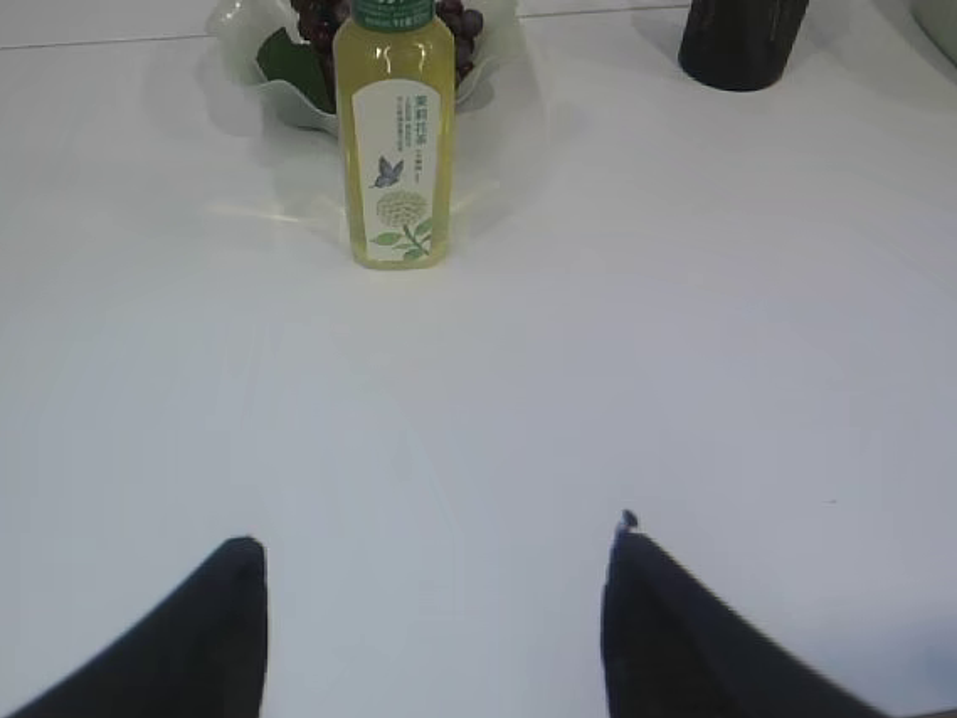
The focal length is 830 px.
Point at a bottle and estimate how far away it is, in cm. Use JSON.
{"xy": [397, 145], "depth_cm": 43.1}
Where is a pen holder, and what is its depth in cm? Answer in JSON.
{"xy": [744, 44], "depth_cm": 60.1}
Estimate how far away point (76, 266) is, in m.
0.501
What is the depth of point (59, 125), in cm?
59.1
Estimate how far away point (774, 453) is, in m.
0.418
